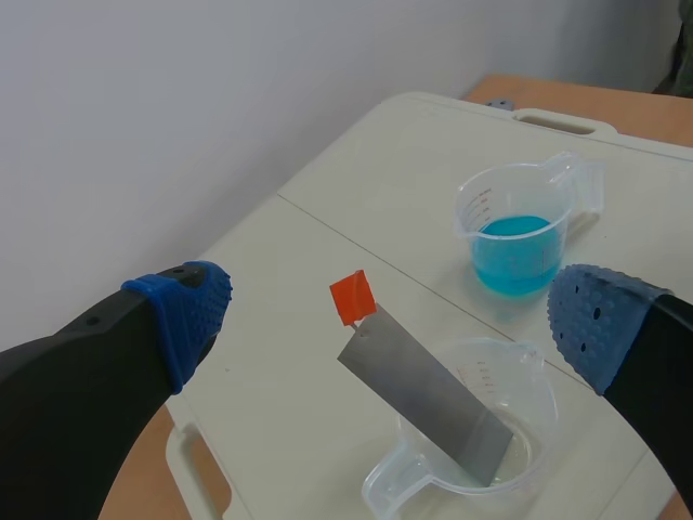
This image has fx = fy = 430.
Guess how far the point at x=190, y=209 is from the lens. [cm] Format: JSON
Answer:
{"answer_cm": 70.8}
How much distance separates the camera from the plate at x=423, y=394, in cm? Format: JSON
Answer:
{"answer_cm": 27.5}
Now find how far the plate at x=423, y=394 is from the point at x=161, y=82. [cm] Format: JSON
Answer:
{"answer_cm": 57.8}
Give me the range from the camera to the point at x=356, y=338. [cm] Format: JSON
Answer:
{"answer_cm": 25.5}
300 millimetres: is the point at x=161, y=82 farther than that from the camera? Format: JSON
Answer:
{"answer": true}
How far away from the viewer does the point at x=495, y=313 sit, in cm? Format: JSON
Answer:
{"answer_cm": 37.6}
